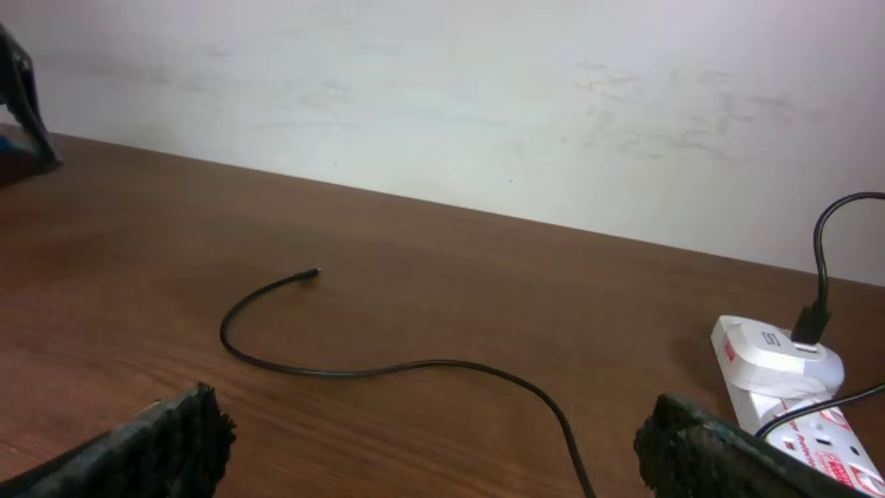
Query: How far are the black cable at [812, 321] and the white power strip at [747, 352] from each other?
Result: about 2.0 inches
